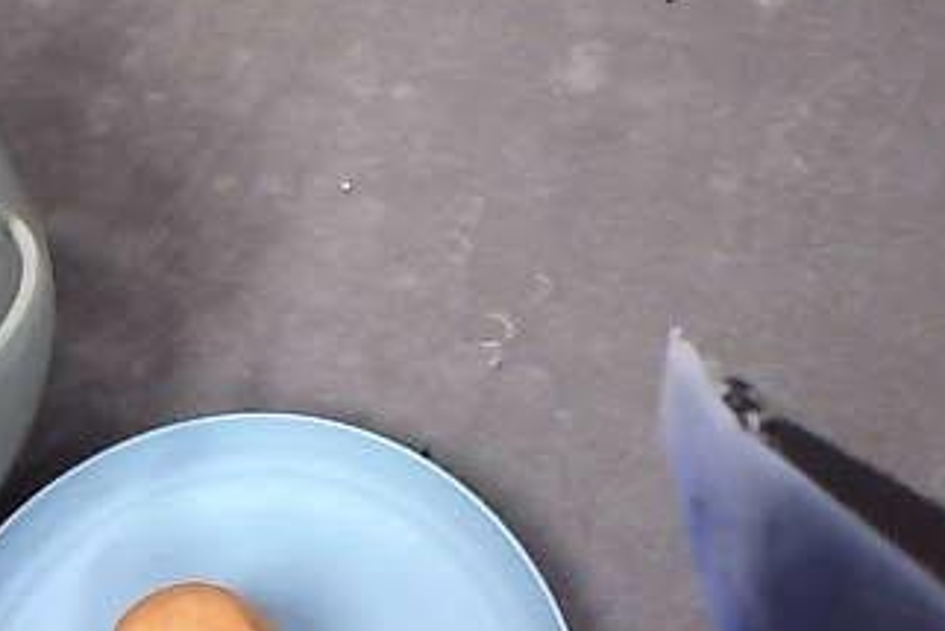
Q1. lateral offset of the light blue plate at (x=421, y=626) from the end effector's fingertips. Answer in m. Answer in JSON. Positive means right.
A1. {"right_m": 0.040}

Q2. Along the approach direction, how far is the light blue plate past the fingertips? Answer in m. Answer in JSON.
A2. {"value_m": 0.206}

